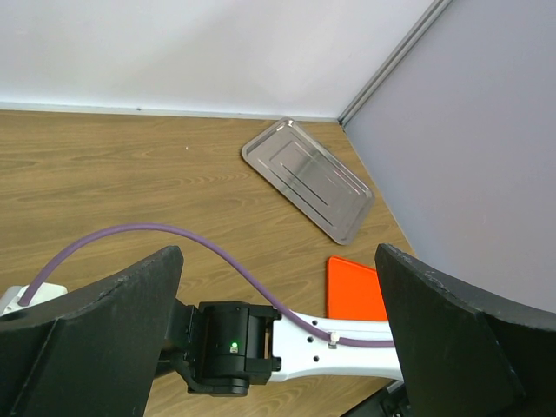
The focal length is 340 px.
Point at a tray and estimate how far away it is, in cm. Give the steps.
Location: (292, 161)
Edge pixels: (261, 133), (362, 223)
Size in the image = √((362 − 261)² + (223 − 133)²) = 135 px
Real size ≈ 34.7 cm
Distance = focal length × real size ÷ size in the image = 340 × 34.7 ÷ 135 = 87.4 cm
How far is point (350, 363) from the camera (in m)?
0.321
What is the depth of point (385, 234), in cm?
91.2
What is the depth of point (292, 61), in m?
0.819
